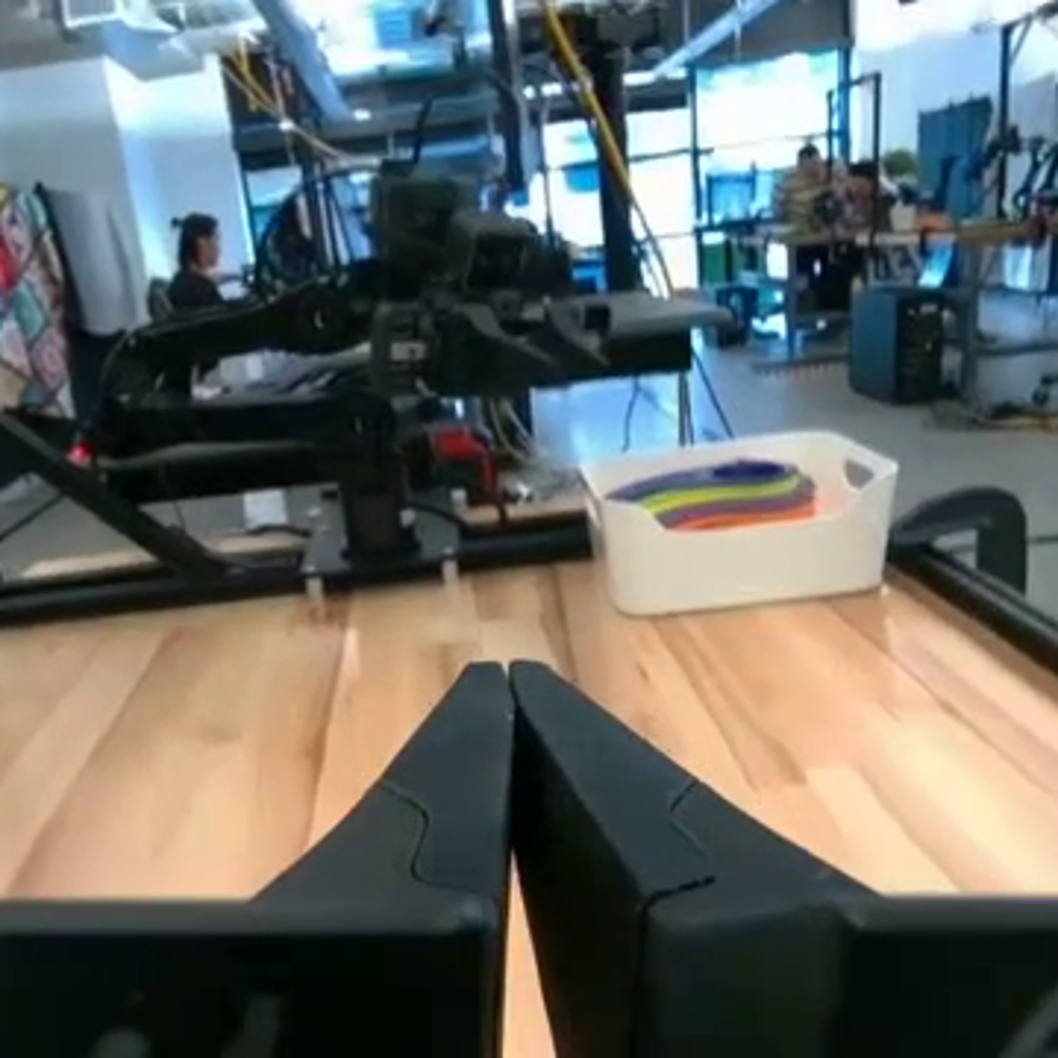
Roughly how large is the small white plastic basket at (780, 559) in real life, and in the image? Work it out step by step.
Physical size ≈ 19.3 cm
Opposite edges: (593, 539), (891, 504)
Size in pixels = √((891 - 593)² + (539 - 504)²) = 300 px
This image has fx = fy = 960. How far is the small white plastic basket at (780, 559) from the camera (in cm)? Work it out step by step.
Depth = focal length × physical size / size in pixels = 960 × 19.3 / 300 = 61.8 cm
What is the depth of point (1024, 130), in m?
4.725
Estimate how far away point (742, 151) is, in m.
5.389
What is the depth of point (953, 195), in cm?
498.5
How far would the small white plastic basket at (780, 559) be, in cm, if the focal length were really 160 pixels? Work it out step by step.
Depth = focal length × physical size / size in pixels = 160 × 19.3 / 300 = 10.3 cm
